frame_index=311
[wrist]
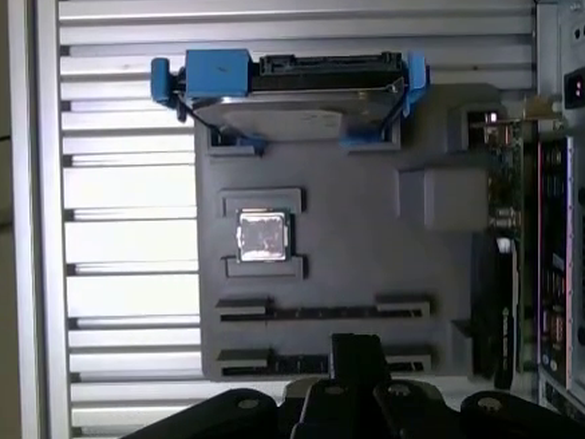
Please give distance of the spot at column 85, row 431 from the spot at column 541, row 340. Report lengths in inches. 13.1
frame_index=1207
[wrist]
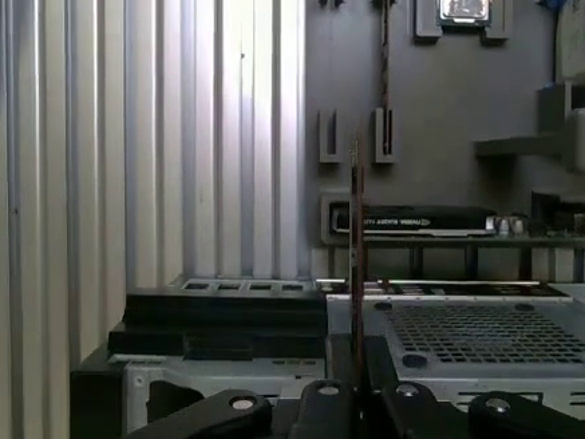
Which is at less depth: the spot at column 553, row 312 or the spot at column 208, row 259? spot at column 553, row 312
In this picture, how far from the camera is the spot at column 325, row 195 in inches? 13.1
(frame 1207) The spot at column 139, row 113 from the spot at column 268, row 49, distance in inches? 3.9
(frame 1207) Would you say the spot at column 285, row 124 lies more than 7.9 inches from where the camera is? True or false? True
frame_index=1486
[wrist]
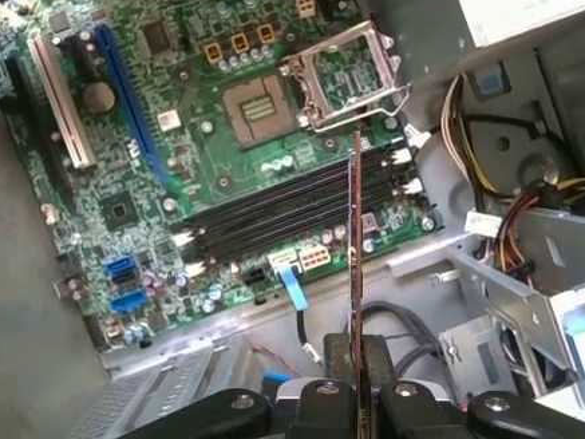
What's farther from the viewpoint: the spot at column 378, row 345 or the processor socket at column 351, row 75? processor socket at column 351, row 75
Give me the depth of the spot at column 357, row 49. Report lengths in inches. 13.5
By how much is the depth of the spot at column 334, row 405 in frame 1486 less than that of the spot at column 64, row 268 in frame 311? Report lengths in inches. 11.0
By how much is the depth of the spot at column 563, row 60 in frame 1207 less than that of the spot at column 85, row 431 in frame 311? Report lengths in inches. 2.8
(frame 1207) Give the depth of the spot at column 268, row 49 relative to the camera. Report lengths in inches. 14.0
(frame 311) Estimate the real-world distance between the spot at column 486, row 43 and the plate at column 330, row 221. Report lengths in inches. 6.7
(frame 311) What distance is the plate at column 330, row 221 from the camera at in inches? 14.6
